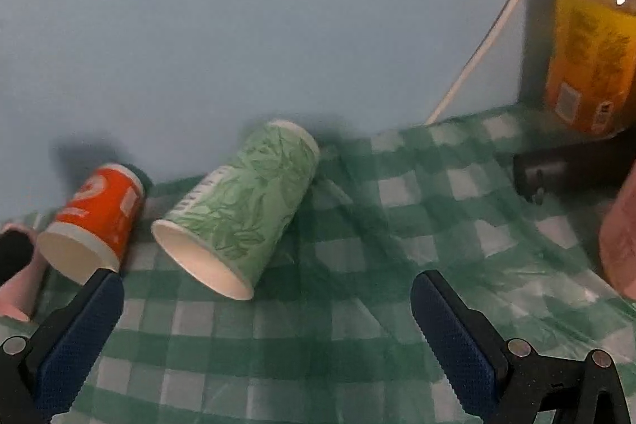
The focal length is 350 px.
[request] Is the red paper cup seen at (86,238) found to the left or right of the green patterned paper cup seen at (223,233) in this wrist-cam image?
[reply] left
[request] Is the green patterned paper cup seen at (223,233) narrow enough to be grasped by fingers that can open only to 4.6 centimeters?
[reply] no
